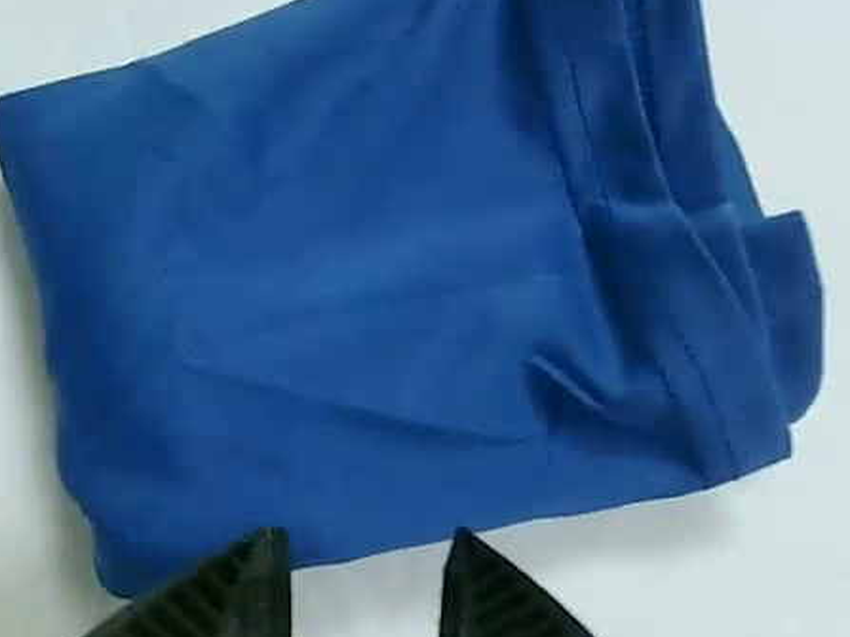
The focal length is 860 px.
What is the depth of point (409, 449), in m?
0.174
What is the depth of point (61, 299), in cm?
18.3
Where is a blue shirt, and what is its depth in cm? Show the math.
Position in the image: (375, 267)
Endpoints: (45, 335), (752, 188)
Size in the image = sqrt((752 - 45)**2 + (335 - 188)**2) = 722 px
Real size ~ 15.6 cm
Depth = focal length * real size / size in the image = 860 * 15.6 / 722 = 18.6 cm
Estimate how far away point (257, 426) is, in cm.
17.1
